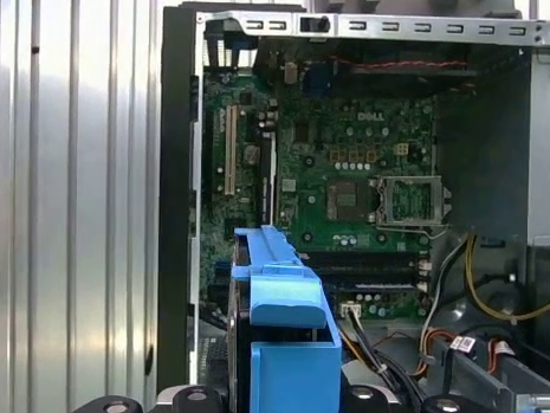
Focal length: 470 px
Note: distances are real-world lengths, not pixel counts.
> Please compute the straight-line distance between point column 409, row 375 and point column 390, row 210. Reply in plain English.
That's roughly 158 mm.
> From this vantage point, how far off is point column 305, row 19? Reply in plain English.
That's 305 mm.
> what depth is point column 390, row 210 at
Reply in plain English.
471 mm, roughly.
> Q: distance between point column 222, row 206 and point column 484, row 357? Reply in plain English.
Straight line: 275 mm.
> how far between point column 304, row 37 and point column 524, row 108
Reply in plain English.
169 mm
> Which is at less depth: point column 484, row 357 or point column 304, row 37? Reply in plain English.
Point column 304, row 37 is closer.
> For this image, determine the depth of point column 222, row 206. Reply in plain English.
461 mm, roughly.
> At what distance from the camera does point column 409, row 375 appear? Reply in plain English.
Around 463 mm.
